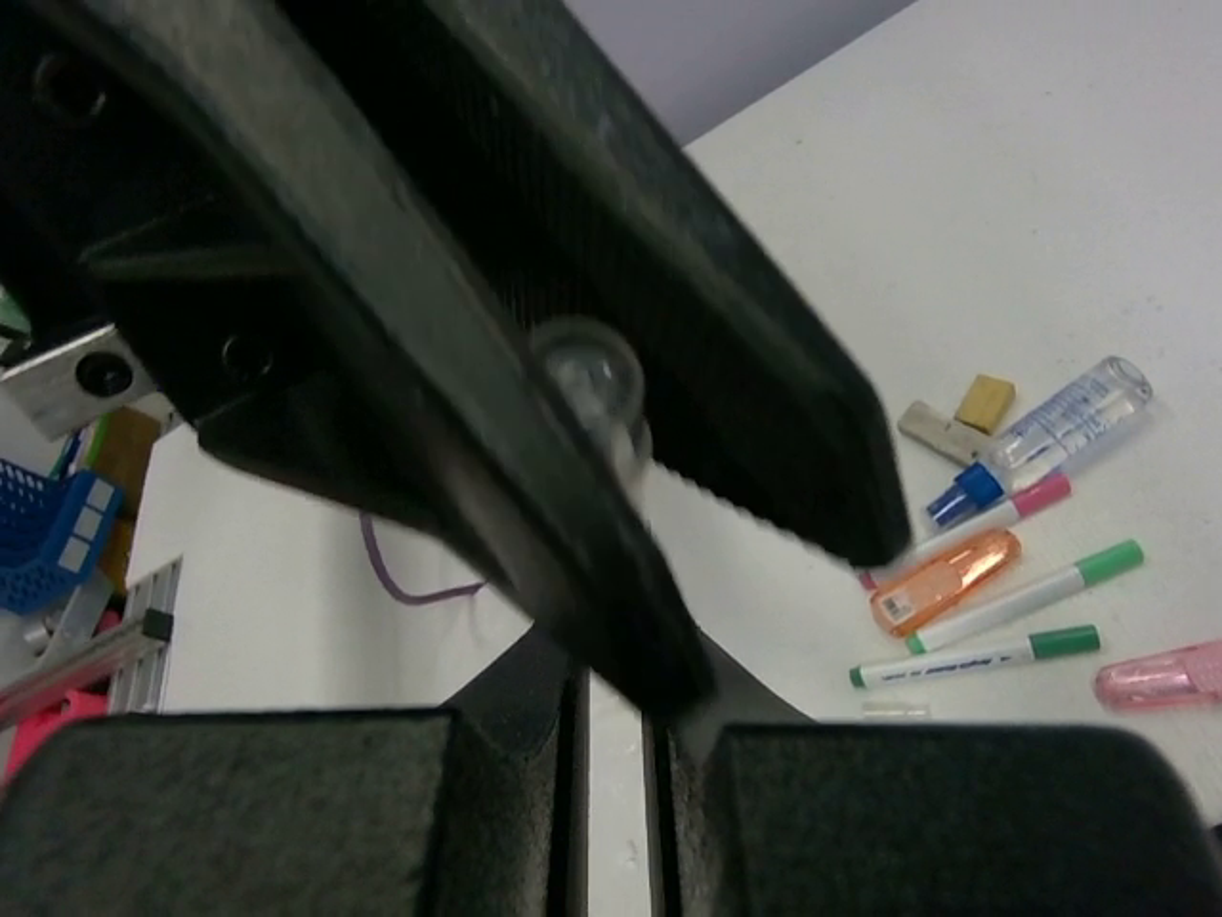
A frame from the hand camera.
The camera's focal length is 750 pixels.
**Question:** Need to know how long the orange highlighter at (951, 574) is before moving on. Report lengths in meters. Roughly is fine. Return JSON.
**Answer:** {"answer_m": 0.09}

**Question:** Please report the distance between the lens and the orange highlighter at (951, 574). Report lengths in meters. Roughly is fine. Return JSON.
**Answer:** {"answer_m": 0.40}

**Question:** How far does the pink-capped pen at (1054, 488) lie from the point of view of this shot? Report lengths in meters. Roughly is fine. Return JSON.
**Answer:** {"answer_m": 0.40}

